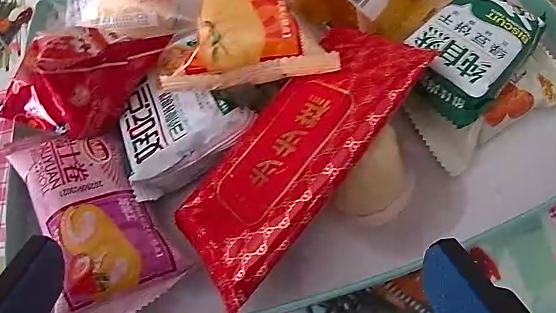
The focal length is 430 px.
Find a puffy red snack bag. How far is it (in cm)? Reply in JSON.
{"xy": [257, 202], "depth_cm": 15.1}
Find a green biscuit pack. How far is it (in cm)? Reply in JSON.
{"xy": [483, 37], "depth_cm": 15.9}
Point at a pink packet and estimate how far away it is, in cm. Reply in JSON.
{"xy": [120, 262], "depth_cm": 15.7}
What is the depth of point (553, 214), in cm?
15.0
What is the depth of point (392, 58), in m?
0.155
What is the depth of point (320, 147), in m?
0.146
